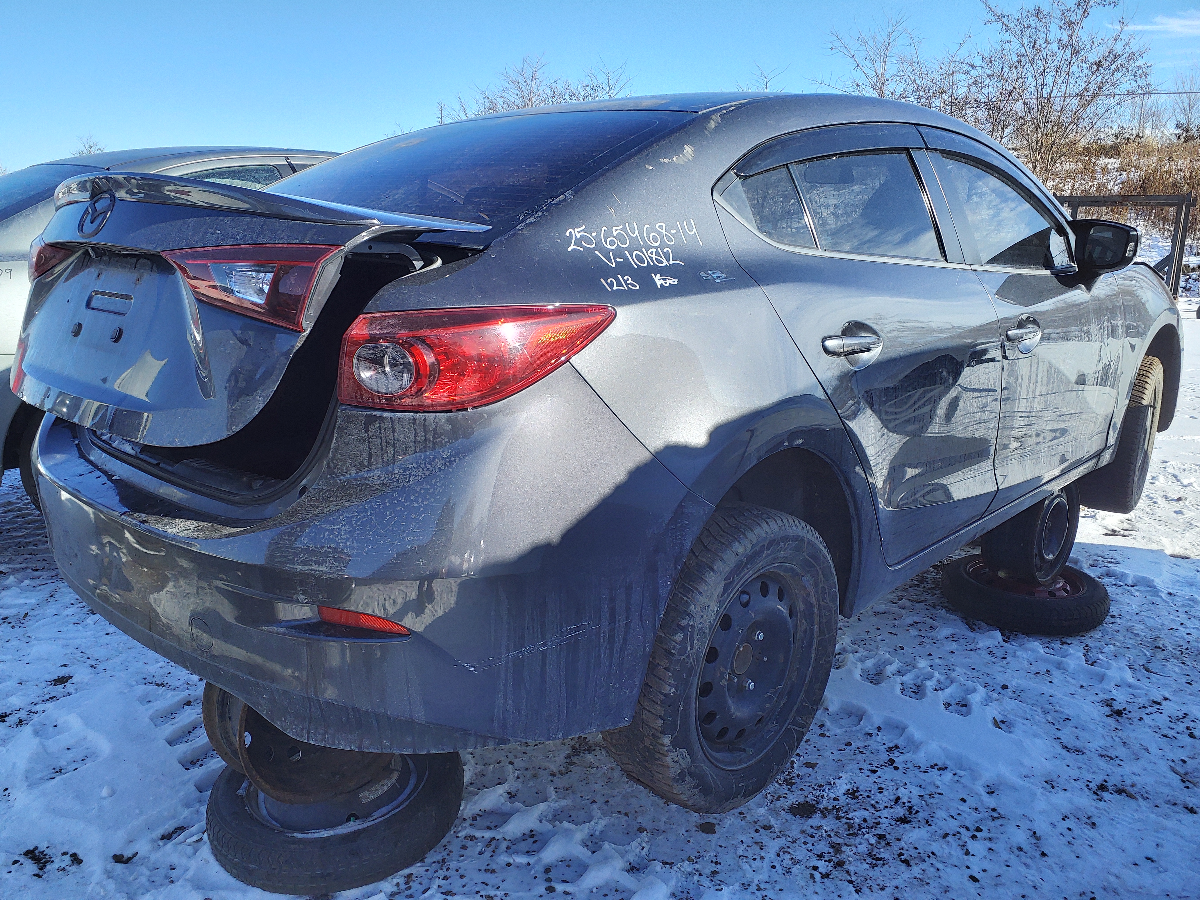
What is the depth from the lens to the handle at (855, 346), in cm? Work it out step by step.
Opposite edges: (822, 347), (881, 343)
True span parallel to the image plane ≈ 12.6 cm
Span in pixels = √((881 − 822)² + (347 − 343)²) = 59 px
Focal length ≈ 900 px
Depth = focal length × true span ÷ span in pixels = 900 × 12.6 ÷ 59 = 192.2 cm
